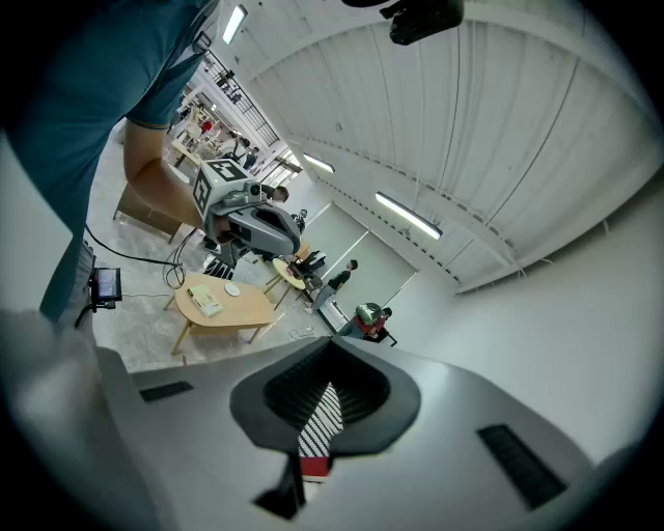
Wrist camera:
Prompt: What depth does the camera see the spot at pixel 381,268 at?
Response: roughly 12 ft

Prompt: Distance from camera to the spot at pixel 336,144: does it exceed 21 ft? Reply YES or NO.
Response: NO

Prompt: In this picture, how far from the camera is the spot at pixel 397,145?
Response: roughly 5 ft

Prompt: Say the depth of the spot at pixel 473,279.
Response: roughly 8 ft

Prompt: I'd like the distance from the camera to the spot at pixel 380,254.
Response: roughly 13 ft

